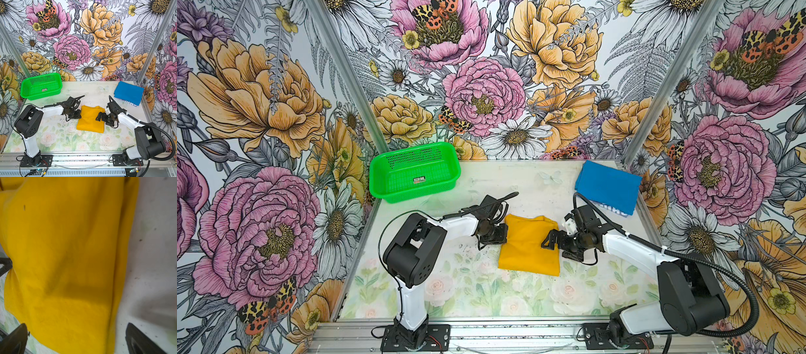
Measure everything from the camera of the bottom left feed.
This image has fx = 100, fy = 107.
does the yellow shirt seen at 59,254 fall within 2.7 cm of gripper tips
no
